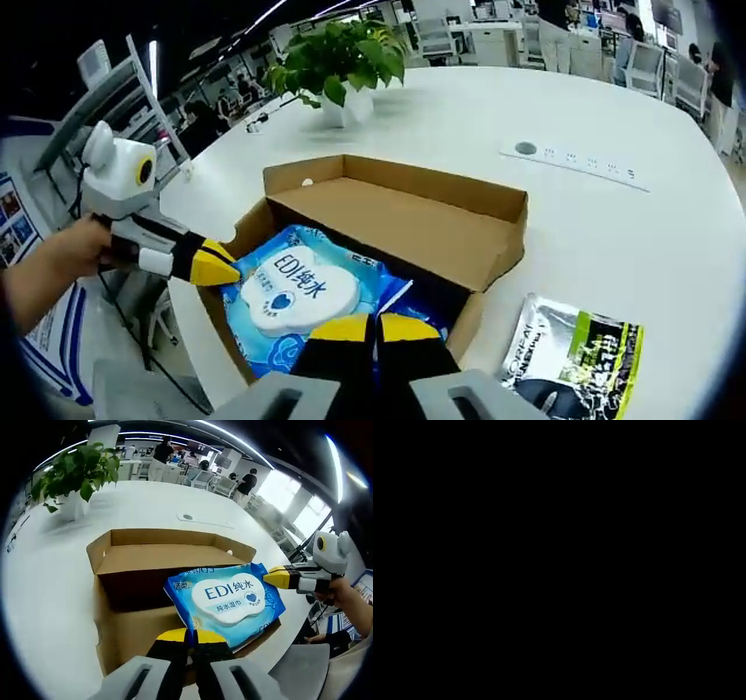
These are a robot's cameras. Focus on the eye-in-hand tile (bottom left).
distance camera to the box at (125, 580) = 15.8 centimeters
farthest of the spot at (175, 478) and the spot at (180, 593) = the spot at (175, 478)
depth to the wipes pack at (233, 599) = 14.7 centimeters
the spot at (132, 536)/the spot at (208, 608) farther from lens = the spot at (132, 536)
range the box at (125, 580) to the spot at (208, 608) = 12.0 centimeters
